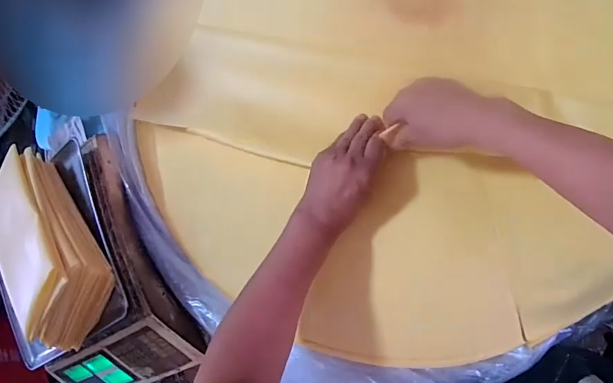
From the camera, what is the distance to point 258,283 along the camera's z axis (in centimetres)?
40.4

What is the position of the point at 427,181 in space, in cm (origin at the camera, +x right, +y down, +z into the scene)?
(13.3, -1.0, 45.6)

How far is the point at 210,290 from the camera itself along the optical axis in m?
0.524

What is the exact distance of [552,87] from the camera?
41.0cm

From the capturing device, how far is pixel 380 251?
461mm

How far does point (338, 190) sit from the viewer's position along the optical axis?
0.417m

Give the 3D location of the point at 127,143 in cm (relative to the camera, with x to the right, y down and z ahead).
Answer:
(-25.4, -5.3, 55.7)

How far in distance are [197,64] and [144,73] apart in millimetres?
91

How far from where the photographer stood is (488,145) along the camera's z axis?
0.330m

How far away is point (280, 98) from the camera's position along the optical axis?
0.516 m

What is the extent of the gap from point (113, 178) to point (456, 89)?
1.418ft

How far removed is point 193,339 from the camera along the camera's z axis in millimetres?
499

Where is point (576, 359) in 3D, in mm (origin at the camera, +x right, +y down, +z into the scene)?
(270, 200, 373)

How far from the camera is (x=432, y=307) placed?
439 millimetres
